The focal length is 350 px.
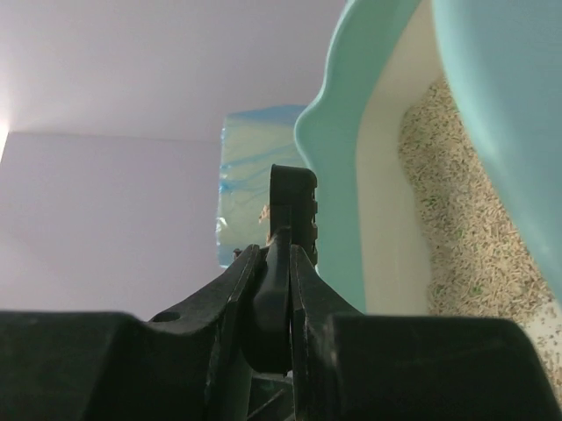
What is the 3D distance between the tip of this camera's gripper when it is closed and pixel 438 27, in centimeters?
12.2

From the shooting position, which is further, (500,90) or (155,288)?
(155,288)

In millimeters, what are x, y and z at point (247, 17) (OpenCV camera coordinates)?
(-75, -351, 627)

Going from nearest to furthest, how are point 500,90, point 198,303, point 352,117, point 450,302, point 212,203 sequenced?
1. point 198,303
2. point 500,90
3. point 450,302
4. point 352,117
5. point 212,203

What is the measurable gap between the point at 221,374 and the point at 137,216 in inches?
37.42

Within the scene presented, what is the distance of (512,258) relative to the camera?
29.1 cm

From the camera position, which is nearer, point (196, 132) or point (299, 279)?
point (299, 279)

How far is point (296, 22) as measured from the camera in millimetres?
643

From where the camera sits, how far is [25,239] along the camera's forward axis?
855mm

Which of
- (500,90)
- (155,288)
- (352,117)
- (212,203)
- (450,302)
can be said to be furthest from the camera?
(212,203)

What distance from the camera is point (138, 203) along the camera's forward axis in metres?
0.938

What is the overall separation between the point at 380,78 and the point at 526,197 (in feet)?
1.041

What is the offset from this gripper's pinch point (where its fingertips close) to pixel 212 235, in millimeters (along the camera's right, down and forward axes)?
(-202, 55, 802)

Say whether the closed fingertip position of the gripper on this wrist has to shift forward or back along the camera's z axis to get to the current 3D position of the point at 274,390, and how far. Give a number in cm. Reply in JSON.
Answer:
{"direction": "forward", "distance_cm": 17.2}

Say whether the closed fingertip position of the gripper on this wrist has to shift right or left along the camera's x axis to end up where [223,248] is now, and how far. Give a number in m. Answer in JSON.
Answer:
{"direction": "left", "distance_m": 0.078}

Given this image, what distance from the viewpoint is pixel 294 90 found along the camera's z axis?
2.750 ft

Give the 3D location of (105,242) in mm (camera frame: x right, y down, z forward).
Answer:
(-473, 88, 890)

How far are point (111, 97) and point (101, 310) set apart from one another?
1.689 ft

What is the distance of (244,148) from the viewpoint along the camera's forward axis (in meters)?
0.444

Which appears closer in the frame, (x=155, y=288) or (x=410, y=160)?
(x=410, y=160)

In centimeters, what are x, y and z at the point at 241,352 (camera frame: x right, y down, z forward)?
(-1.2, 3.6, 8.6)

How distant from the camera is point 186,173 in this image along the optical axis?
994 millimetres

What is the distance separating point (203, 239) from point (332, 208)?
62.0 cm

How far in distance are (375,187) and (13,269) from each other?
88.9 cm

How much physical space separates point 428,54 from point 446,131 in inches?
3.36

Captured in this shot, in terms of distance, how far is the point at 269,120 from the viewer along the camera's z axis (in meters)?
0.465

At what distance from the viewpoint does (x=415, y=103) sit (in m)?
0.423
